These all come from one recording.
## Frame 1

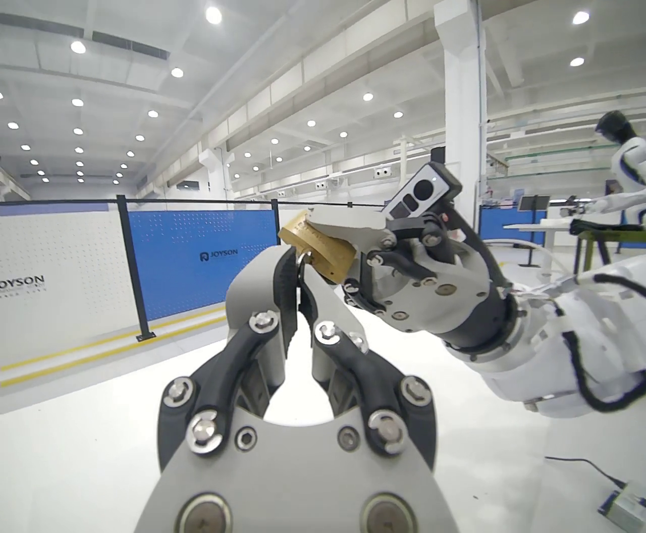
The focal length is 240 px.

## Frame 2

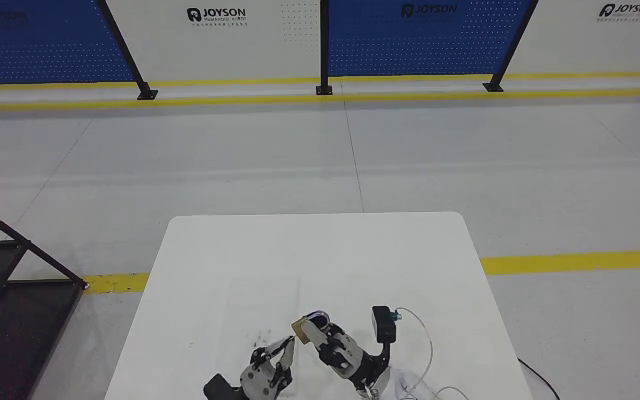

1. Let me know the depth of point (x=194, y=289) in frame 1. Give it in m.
2.178 m.
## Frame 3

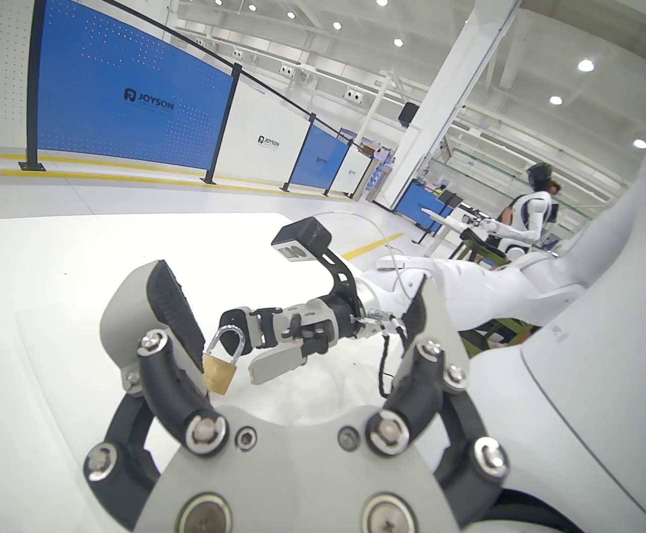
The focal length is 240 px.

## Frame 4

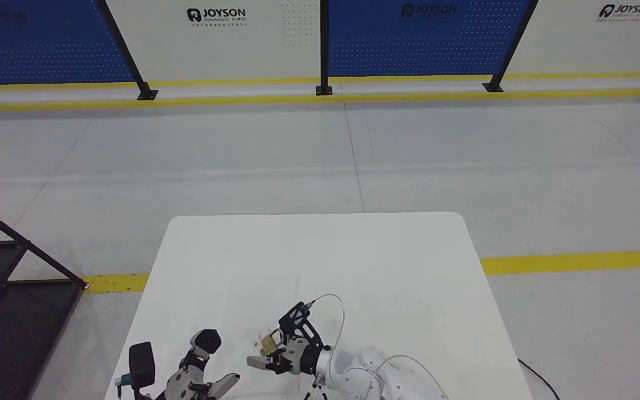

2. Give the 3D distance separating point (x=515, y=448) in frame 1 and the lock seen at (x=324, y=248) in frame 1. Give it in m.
0.374 m.
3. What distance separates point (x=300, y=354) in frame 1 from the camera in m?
0.518 m.
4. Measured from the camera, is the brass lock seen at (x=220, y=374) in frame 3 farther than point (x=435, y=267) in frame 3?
No.
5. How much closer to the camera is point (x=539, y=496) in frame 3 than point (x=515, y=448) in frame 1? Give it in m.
0.072 m.
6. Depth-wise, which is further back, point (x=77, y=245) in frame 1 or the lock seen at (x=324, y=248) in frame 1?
Point (x=77, y=245) in frame 1.
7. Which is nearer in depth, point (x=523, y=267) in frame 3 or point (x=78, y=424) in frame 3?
Point (x=78, y=424) in frame 3.
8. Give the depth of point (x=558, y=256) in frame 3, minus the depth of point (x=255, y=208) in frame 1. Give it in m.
-2.196 m.
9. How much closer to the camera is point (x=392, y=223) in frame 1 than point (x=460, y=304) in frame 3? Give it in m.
0.246 m.
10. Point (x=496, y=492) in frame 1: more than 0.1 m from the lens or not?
Yes.
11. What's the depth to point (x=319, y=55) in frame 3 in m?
6.418 m.
